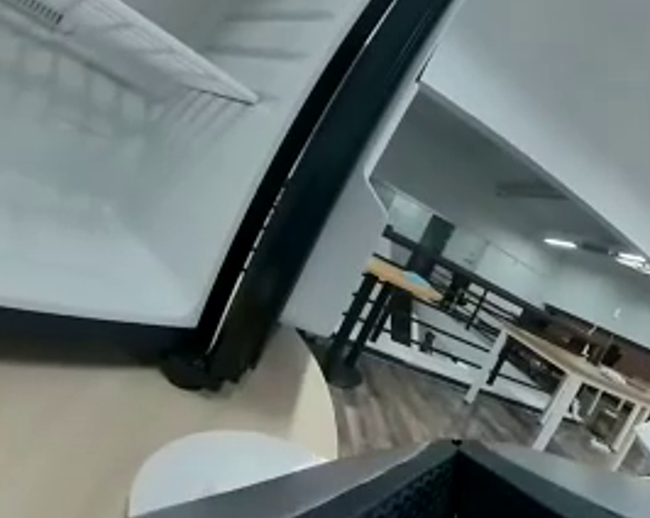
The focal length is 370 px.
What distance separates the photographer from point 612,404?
3276 millimetres

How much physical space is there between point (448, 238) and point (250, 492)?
451.8cm

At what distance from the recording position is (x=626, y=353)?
403.2 cm

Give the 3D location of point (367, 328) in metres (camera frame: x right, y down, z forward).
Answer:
(0.282, 0.484, 2.545)

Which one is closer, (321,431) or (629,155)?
(321,431)

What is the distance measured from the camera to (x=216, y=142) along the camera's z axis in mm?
314

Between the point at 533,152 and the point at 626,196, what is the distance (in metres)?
1.254

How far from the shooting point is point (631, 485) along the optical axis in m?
0.057

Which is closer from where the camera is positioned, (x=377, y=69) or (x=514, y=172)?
(x=377, y=69)

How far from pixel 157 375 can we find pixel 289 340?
216mm

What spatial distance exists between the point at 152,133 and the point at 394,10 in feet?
0.915

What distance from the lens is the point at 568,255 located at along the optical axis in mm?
4209

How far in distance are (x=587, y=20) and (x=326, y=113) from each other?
3301 mm

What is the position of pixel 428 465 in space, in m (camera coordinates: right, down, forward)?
(0.025, 0.055, 0.088)

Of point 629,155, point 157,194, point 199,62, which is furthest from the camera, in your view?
point 629,155

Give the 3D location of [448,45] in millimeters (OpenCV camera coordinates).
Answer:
(898, -1756, 2633)

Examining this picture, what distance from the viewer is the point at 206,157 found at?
31.7cm

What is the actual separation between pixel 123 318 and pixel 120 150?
0.723 feet

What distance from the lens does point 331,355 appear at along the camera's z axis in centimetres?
219.9

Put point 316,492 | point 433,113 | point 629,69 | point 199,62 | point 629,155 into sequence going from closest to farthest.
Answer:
point 316,492 < point 199,62 < point 629,69 < point 629,155 < point 433,113

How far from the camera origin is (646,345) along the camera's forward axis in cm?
396.7

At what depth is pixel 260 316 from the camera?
28.6 cm

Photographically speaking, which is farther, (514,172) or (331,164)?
(514,172)
